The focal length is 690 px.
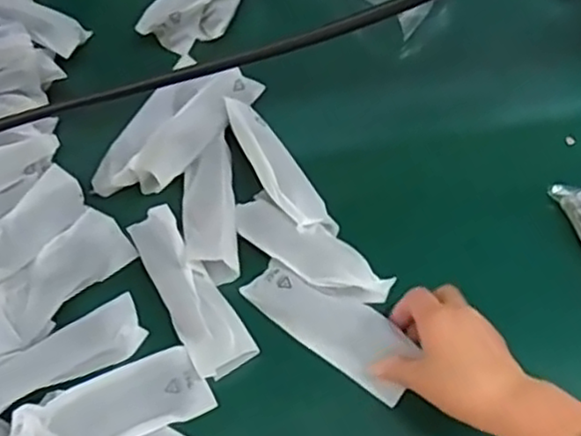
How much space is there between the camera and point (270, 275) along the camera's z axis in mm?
580

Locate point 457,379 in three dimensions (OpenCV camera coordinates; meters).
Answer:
(0.115, 0.111, 0.475)

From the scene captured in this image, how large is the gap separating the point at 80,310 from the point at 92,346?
0.06 metres

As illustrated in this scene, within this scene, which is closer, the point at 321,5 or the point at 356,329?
the point at 356,329

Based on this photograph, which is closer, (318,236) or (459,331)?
(459,331)

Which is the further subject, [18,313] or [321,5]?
[321,5]

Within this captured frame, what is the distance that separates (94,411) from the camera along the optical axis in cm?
50.4

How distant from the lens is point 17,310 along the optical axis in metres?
0.54

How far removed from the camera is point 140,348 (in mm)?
556

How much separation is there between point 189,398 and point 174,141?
0.745 feet

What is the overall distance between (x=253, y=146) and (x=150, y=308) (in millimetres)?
168

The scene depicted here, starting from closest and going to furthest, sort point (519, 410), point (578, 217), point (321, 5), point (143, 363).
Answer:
1. point (519, 410)
2. point (143, 363)
3. point (578, 217)
4. point (321, 5)

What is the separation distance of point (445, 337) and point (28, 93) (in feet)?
1.42

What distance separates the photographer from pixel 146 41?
0.72 meters

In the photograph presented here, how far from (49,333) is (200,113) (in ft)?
0.76

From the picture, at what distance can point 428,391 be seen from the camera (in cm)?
49.6

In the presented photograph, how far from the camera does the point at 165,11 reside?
69.4 cm

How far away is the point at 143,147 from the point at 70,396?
0.731 feet

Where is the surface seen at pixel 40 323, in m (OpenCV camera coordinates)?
(-0.200, 0.085, 0.553)

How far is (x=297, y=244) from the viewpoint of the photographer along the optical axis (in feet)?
1.90

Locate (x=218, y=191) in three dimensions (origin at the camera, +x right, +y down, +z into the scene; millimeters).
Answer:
(-63, -23, 607)

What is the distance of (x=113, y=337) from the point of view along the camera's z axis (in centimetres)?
55.4

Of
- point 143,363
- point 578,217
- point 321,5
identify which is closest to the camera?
point 143,363
